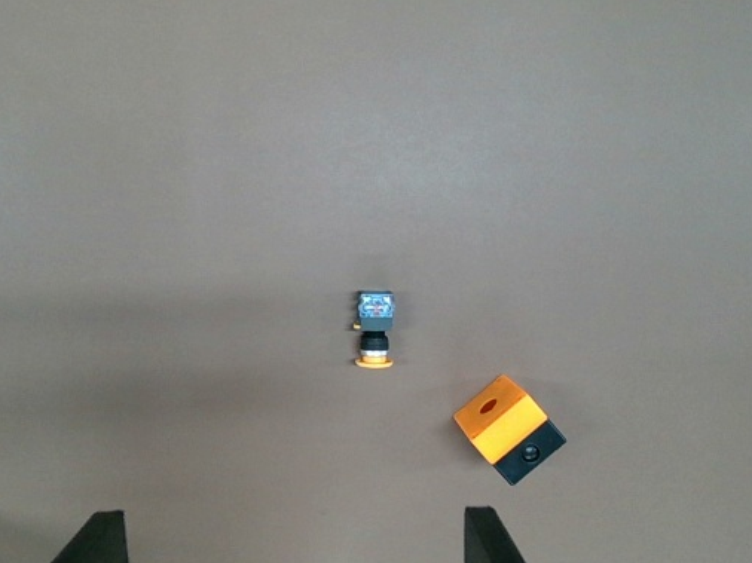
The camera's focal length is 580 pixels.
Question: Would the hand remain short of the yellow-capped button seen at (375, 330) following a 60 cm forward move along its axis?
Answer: nope

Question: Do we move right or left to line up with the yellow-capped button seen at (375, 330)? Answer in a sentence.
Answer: With the gripper as reference, the yellow-capped button seen at (375, 330) sits to the right.

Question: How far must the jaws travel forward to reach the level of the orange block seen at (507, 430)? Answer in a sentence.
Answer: In the gripper's forward direction, the gap from the tips to the orange block seen at (507, 430) measures 37.5 cm.

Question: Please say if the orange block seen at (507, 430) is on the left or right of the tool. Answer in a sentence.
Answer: With the gripper as reference, the orange block seen at (507, 430) sits to the right.

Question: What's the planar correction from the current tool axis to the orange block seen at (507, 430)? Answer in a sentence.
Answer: To center the orange block seen at (507, 430) on the tool axis, the gripper moves 18.1 cm to the right and 10.0 cm down.

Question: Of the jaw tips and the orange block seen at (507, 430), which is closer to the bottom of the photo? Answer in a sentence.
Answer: The jaw tips are nearer the bottom of the photo than the orange block seen at (507, 430).

